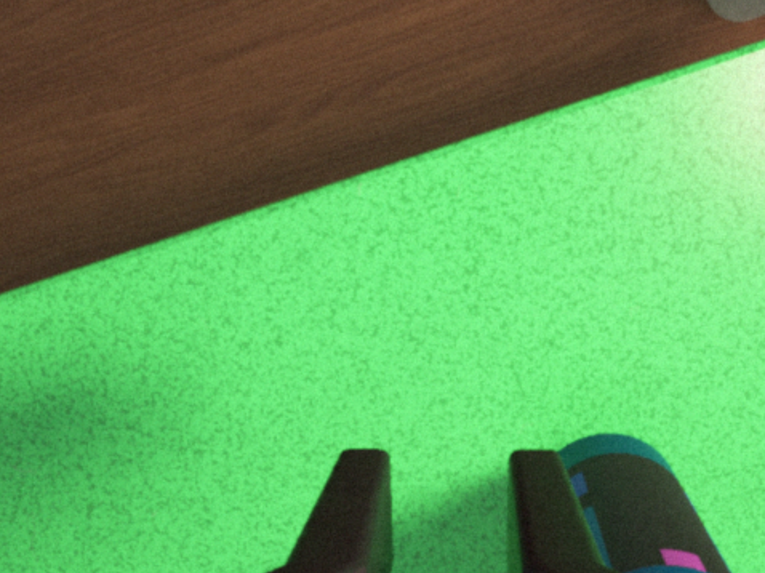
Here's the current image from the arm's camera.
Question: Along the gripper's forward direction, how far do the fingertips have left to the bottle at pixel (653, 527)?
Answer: 7 cm

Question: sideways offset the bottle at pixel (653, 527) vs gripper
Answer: right by 5 cm

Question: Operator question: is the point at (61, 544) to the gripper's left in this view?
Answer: yes

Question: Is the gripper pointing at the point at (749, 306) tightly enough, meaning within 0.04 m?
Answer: no

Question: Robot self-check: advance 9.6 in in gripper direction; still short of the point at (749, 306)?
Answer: no

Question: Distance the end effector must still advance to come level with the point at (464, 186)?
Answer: 13 cm

